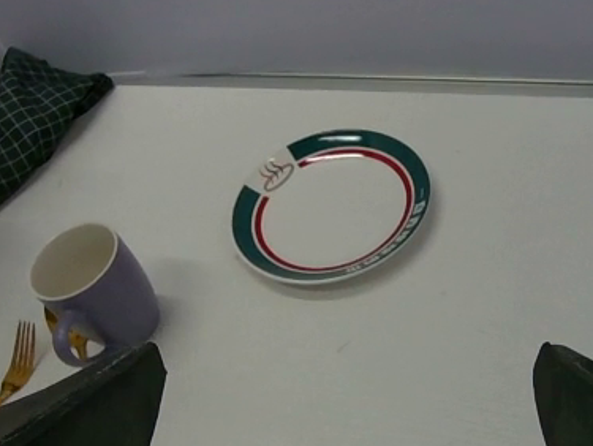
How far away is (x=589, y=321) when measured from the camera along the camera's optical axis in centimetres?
45.7

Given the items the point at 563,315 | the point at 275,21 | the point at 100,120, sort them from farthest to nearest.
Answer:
the point at 100,120
the point at 275,21
the point at 563,315

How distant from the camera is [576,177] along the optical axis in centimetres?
55.9

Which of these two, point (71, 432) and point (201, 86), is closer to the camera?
point (71, 432)

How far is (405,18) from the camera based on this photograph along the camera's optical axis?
2.269 ft

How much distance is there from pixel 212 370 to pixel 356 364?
12.6cm

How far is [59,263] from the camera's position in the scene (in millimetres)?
544

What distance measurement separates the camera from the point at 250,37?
0.80 m

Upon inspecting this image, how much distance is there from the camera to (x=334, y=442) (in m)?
0.46

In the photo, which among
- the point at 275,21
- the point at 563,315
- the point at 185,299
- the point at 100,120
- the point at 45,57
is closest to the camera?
the point at 563,315

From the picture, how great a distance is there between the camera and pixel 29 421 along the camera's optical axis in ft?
0.31

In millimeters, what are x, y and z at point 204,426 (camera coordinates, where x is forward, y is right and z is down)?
(498, -73, 164)

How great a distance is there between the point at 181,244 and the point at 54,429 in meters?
0.55

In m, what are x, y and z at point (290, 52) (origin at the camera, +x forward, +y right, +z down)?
(0.793, -0.006, -0.210)

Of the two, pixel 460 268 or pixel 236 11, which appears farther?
pixel 236 11

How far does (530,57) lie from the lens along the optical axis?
26.28 inches

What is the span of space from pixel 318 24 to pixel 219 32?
140 mm

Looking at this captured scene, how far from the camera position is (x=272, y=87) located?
799mm

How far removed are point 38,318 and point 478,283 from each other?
42.8cm

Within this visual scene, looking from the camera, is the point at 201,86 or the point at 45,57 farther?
the point at 45,57

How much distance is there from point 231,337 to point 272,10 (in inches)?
15.91

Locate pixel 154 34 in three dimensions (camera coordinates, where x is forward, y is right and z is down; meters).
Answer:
(0.854, -0.186, -0.247)

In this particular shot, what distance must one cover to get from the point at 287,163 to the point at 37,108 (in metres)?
0.36
